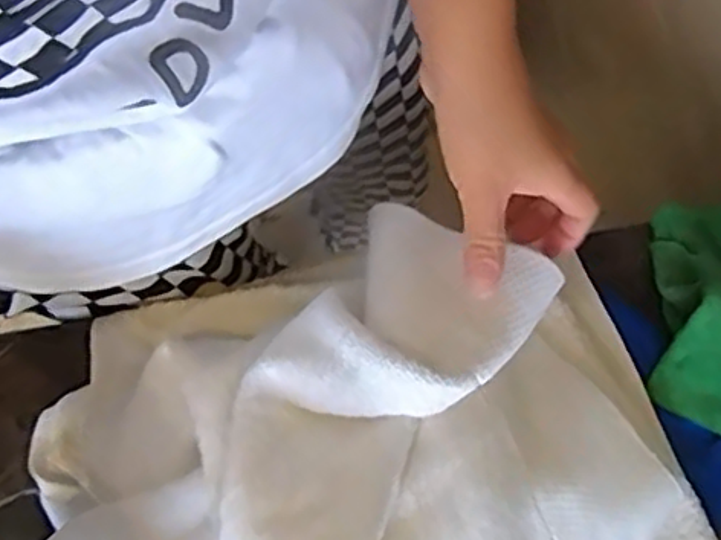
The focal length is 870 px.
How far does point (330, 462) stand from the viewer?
396 mm

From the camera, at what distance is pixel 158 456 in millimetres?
457

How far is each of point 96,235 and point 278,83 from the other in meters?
0.107

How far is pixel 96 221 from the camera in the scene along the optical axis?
1.255ft

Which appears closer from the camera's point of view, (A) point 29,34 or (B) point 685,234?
(A) point 29,34

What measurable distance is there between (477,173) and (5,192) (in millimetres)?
200

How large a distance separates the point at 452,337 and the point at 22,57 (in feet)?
0.752

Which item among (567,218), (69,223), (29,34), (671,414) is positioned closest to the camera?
(29,34)

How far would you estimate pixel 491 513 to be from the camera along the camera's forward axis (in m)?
0.399

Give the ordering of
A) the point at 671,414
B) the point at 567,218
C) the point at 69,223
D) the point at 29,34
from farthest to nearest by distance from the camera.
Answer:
the point at 671,414 > the point at 567,218 > the point at 69,223 > the point at 29,34

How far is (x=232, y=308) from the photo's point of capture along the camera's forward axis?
1.639 ft

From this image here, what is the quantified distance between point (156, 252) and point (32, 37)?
0.635 feet

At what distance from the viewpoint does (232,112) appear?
0.349 meters

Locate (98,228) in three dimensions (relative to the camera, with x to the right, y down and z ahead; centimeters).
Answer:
(-11.2, -1.9, 38.5)

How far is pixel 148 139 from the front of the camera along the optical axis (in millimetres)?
354

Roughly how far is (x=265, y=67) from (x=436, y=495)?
202 millimetres

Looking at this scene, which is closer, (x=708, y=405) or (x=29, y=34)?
(x=29, y=34)

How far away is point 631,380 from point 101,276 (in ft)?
0.955

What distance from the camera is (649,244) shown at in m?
0.527

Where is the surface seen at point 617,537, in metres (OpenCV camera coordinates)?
(0.132, 0.137, 0.437)

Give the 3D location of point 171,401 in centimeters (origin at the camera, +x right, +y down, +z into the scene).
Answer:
(-9.5, 6.7, 45.9)

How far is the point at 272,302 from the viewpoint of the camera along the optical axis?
497 mm
